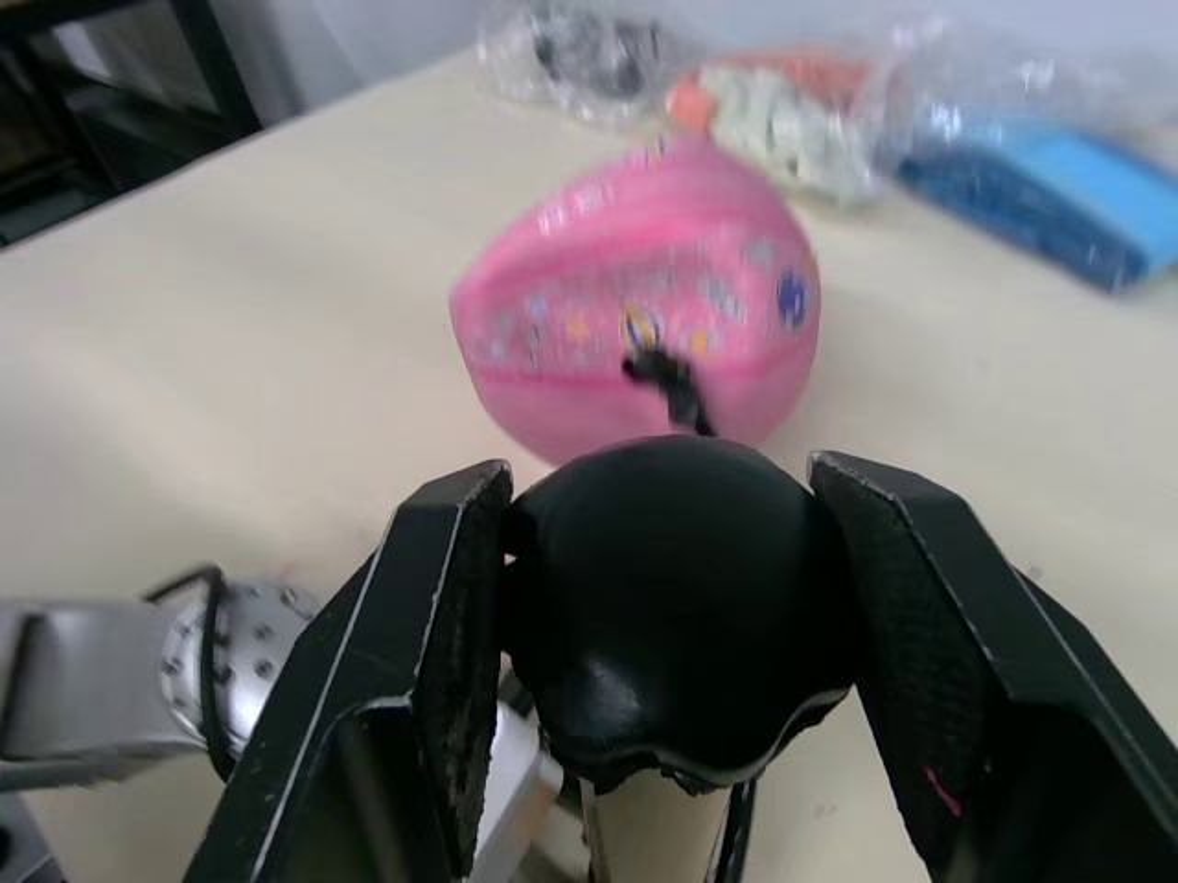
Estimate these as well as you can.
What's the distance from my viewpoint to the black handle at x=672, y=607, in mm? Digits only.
76

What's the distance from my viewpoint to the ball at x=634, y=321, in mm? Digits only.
305

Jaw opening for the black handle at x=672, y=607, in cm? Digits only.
4.1

